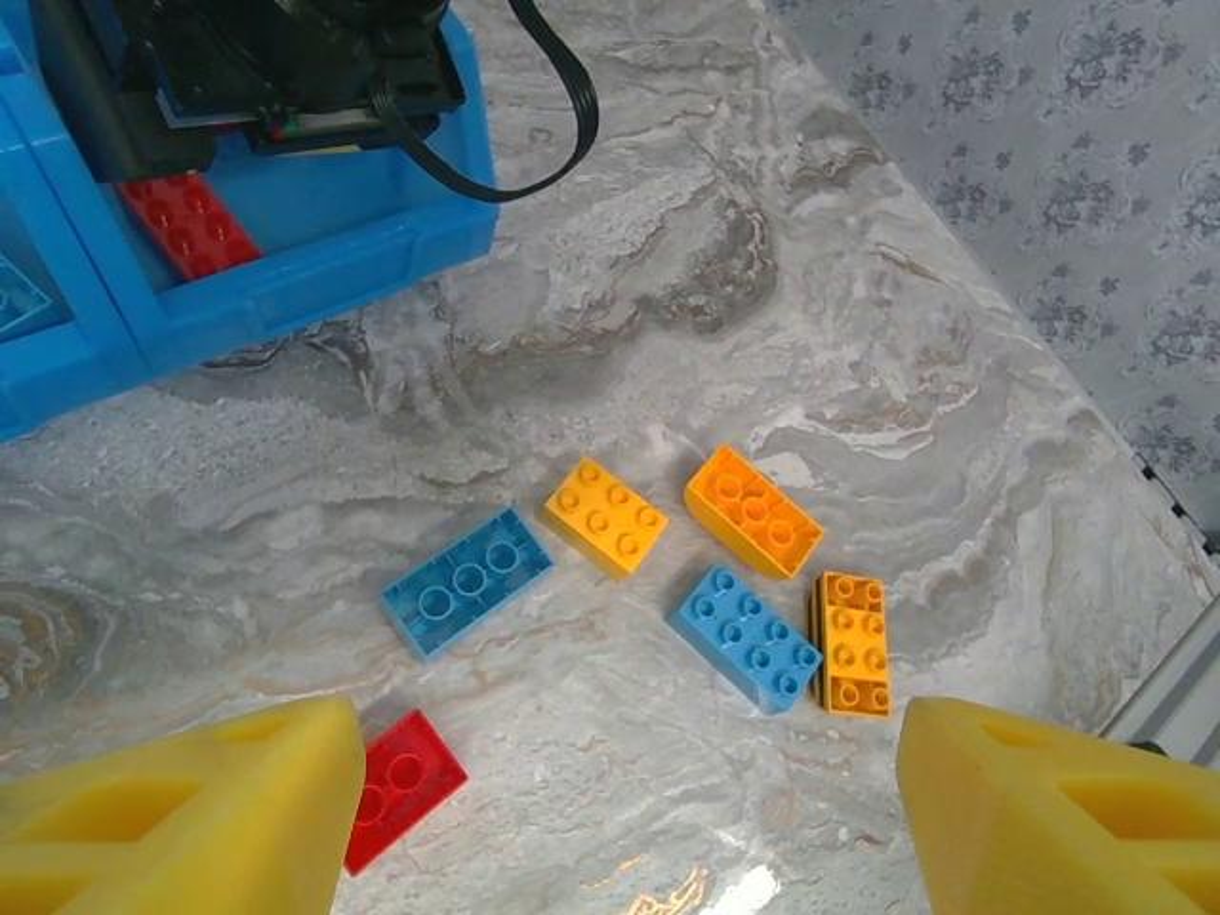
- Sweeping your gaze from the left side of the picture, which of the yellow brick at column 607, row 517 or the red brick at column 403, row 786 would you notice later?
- The yellow brick.
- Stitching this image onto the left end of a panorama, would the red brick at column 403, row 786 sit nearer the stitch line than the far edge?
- No.
